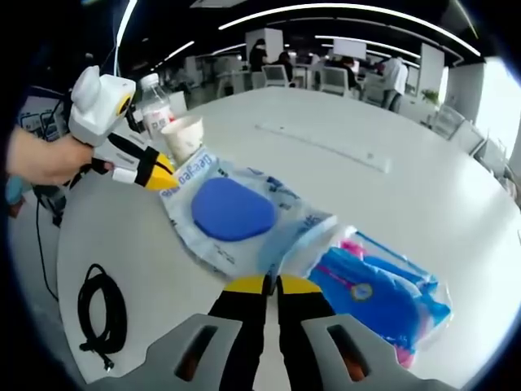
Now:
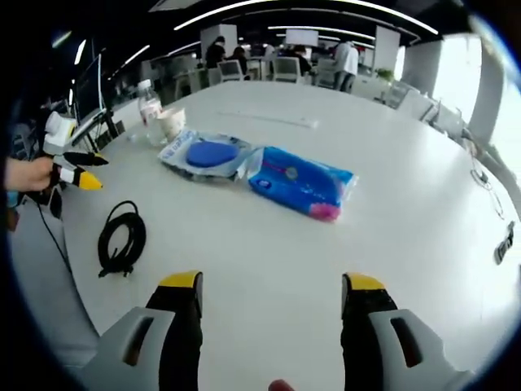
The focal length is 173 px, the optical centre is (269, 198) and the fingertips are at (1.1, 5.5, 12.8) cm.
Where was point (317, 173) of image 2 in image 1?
[401, 298]
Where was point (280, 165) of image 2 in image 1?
[346, 277]
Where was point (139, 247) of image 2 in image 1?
[121, 336]
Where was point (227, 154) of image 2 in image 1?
[258, 220]
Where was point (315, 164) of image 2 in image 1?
[401, 284]
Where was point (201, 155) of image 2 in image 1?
[214, 213]
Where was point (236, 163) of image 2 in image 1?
[272, 248]
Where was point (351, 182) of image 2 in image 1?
[445, 321]
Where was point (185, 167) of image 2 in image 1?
[185, 232]
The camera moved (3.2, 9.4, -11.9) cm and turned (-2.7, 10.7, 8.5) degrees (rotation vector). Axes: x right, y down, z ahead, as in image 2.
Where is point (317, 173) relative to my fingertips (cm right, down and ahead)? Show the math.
Match in image 1: (401, 298)
Lens distortion: too large to triangulate
Estimated depth: about 22.9 cm
Right of the camera: about 6.5 cm
Down from the camera: about -3.5 cm
From the fingertips = (right, down, depth) - fingertips = (6.5, -3.5, 22.9) - (1.1, 5.5, 12.8) = (5.4, -9.0, 10.1) cm
Between the fingers? no
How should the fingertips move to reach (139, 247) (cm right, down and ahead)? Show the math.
Match in image 1: (121, 336)
Lens distortion: too large to triangulate
Estimated depth: about 16.9 cm
Right of the camera: about -16.8 cm
Down from the camera: about 6.2 cm
From the fingertips = (right, down, depth) - fingertips = (-16.8, 6.2, 16.9) - (1.1, 5.5, 12.8) = (-17.9, 0.7, 4.1) cm
Between the fingers? no
